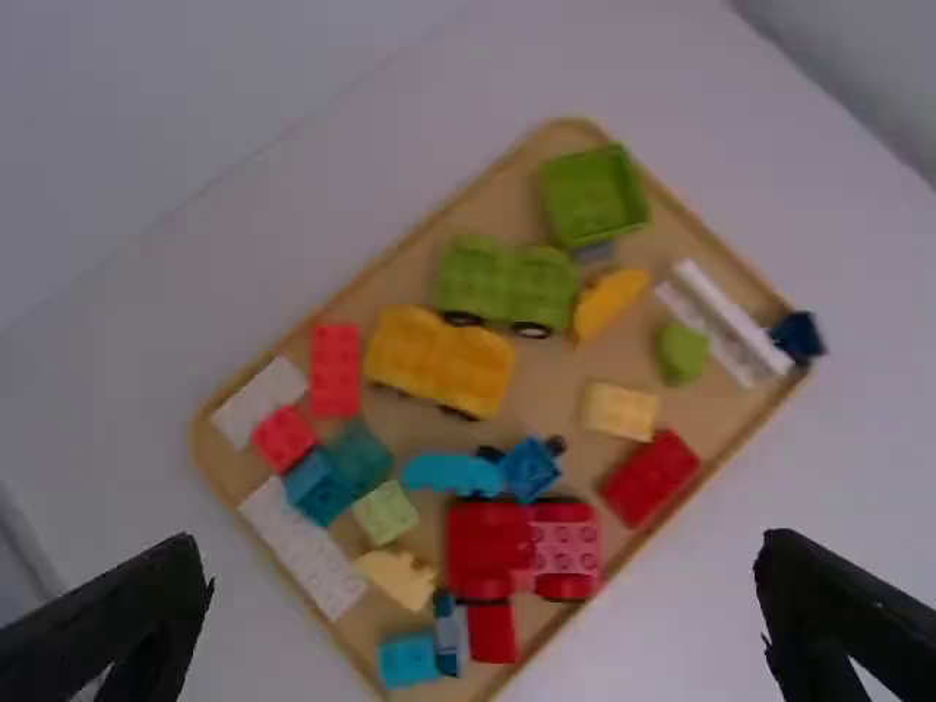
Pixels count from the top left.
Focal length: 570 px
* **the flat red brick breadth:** 0.033 m.
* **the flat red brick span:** 0.066 m.
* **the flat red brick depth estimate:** 0.392 m.
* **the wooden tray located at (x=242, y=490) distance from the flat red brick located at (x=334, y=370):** 0.100 m.
